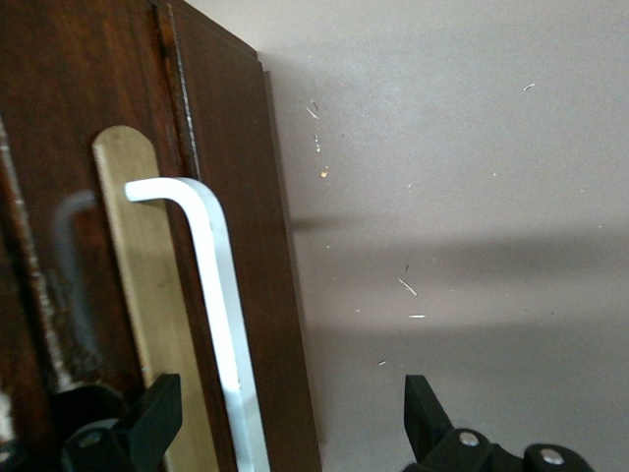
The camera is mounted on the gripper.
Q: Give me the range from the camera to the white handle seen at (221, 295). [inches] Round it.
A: 5 in
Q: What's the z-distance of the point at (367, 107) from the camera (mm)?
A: 261 mm
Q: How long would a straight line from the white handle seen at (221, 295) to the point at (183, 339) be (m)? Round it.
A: 0.04 m
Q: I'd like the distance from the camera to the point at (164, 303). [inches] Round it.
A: 6 in
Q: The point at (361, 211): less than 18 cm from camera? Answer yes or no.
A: no
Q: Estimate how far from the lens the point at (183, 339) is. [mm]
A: 156 mm
